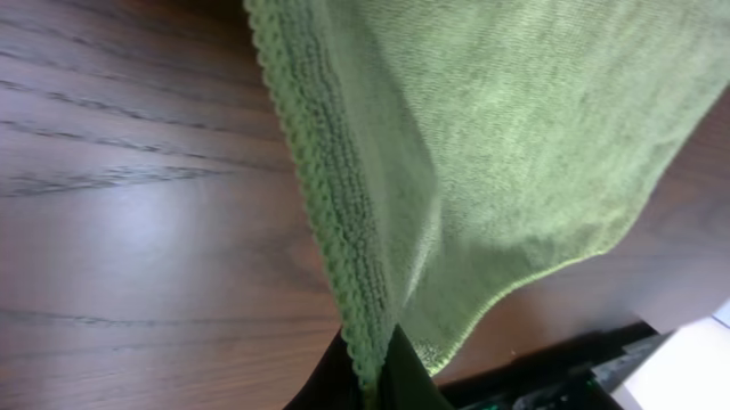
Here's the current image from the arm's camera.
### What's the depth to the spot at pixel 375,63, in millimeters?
122 millimeters

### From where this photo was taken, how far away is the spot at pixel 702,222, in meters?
0.363 meters

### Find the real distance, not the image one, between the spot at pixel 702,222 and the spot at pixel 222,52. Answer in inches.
18.0 inches

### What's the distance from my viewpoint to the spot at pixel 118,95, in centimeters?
9.9 centimeters

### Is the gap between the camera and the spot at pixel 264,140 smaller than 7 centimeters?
no

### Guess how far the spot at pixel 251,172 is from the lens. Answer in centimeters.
12.9 centimeters

